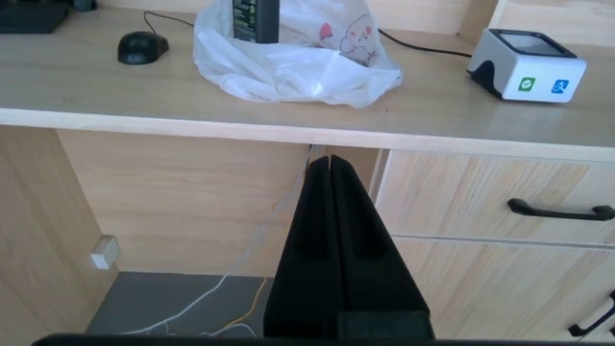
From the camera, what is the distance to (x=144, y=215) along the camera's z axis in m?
1.05

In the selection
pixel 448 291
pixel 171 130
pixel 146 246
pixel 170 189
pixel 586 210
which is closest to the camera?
pixel 171 130

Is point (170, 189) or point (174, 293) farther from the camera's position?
point (174, 293)

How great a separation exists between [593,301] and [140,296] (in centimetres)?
127.3

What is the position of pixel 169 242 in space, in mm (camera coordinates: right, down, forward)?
(-485, 218, 1145)

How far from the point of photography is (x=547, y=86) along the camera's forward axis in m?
0.40

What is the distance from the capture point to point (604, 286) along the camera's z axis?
480 mm

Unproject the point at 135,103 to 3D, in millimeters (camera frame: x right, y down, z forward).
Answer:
(-181, -86, 338)

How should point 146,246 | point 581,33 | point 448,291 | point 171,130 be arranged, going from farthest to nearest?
point 146,246, point 581,33, point 448,291, point 171,130

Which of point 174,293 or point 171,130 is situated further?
point 174,293

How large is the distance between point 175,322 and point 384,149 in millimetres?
1070

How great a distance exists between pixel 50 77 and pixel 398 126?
41.8cm

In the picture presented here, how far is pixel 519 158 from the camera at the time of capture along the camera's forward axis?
33.6 cm

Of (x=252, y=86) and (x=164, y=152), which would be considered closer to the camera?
(x=252, y=86)

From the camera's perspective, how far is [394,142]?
32.2cm

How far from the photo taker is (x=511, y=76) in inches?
15.42

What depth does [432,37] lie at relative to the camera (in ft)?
2.17

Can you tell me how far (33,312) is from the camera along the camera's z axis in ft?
2.74

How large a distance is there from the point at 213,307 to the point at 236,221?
34.4 cm

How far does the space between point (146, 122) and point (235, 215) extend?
2.478ft

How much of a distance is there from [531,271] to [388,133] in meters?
0.34

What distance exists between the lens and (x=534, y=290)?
1.587ft

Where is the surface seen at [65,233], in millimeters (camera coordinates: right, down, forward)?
(-694, 146, 922)
